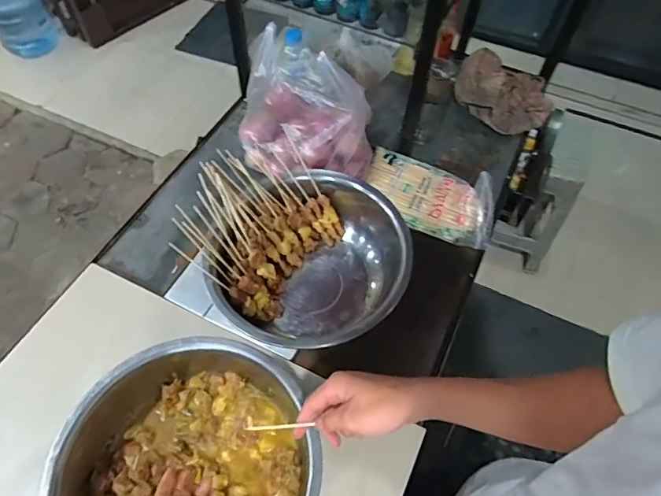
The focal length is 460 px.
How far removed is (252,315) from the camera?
69.3 cm

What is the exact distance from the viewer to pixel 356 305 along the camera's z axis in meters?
0.75

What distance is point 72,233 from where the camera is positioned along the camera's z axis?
6.137 ft

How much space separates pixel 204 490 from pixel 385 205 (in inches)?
17.76

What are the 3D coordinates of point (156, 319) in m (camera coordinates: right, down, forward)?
(-0.280, 0.115, 0.747)

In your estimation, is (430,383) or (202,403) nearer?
(430,383)

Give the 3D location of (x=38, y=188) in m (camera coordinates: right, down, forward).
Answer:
(-1.314, -0.268, 2.093)

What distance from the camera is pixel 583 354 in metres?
1.51

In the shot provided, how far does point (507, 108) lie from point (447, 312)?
0.49 metres

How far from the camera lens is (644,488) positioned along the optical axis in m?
0.28

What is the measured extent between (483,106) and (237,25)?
541 mm

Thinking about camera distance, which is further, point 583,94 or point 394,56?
point 583,94

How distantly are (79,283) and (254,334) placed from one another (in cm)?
35.9

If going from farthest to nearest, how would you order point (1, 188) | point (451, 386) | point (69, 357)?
point (1, 188), point (69, 357), point (451, 386)

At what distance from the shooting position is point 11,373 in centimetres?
71.9

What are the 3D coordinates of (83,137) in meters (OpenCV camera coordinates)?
(-1.116, -0.500, 2.101)

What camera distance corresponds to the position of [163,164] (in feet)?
6.26

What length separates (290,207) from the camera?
30.33 inches

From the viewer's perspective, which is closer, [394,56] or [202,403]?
[202,403]

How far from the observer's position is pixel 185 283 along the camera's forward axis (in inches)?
31.02

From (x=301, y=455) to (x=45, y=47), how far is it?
2624 mm

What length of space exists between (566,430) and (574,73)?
2.30 meters

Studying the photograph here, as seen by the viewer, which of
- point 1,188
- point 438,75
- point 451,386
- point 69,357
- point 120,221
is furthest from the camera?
point 1,188
